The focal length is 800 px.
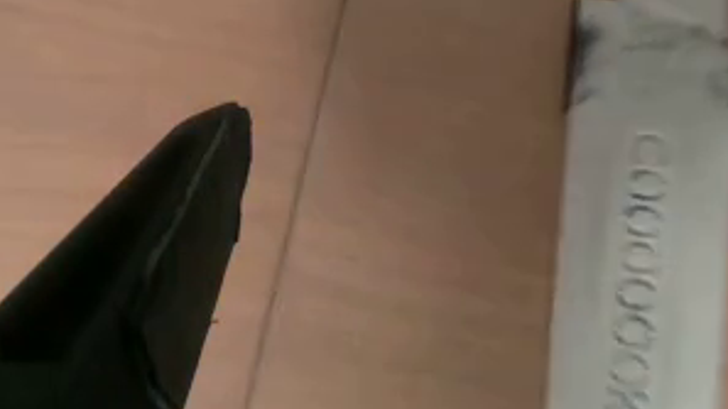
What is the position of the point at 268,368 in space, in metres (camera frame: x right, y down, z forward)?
(-0.024, 0.042, 0.217)

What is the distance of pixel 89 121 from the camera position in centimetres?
23.7

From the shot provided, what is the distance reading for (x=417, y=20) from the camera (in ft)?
0.736

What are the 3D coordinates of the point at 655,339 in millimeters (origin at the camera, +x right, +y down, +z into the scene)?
(71, 33, 188)

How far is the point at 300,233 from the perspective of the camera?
221mm

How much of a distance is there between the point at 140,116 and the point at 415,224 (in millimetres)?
83

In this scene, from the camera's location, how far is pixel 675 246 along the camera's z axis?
0.191 metres

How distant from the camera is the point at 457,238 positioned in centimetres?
21.3

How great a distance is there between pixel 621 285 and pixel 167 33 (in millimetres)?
145

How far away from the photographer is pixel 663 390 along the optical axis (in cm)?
18.7

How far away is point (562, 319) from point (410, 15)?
9.5 cm

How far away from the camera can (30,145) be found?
0.238 meters

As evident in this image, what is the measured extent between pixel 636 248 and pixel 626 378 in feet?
0.103

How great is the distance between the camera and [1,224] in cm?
23.6
